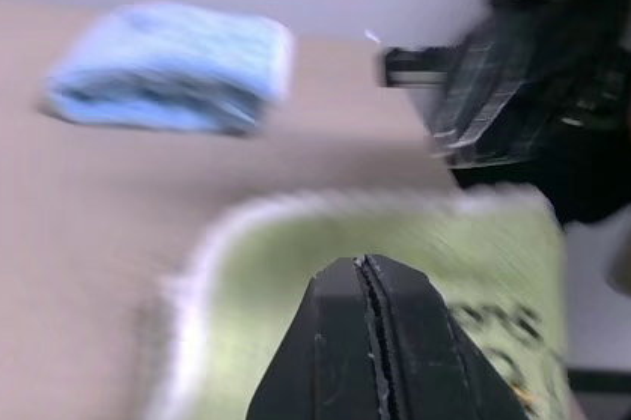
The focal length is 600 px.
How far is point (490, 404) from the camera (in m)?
0.07
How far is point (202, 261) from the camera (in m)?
0.20
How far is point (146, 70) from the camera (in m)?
0.39
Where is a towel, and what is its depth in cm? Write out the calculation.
Position in the image: (170, 66)
Endpoints: (65, 58), (288, 76)
Span in the image = √((288 − 65)² + (76 − 58)²) = 224 px
Physical span ≈ 14.8 cm
Depth = focal length × physical span / span in the image = 600 × 14.8 / 224 = 39.6 cm
